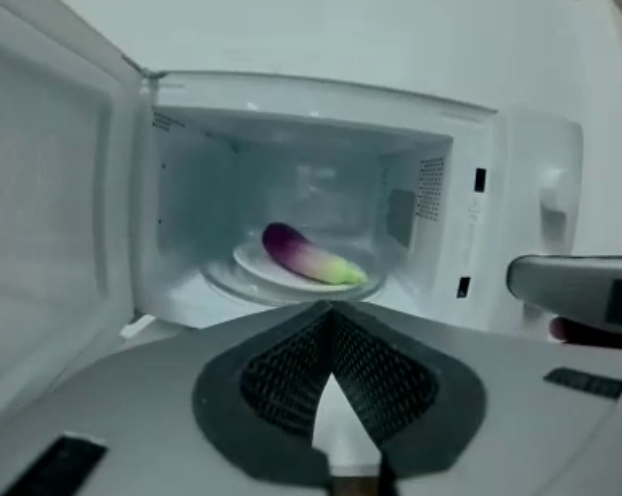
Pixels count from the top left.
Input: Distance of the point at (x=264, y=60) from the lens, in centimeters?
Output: Around 43.4 cm.
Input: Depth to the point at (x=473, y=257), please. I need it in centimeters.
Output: Around 19.0 cm.
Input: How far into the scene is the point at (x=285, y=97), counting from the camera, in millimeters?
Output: Around 162 mm.
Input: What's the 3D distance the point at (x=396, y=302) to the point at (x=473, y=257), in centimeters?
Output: Around 8.8 cm.
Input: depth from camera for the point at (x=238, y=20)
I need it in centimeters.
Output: Around 40.7 cm.
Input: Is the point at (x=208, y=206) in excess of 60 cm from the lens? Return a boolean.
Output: False
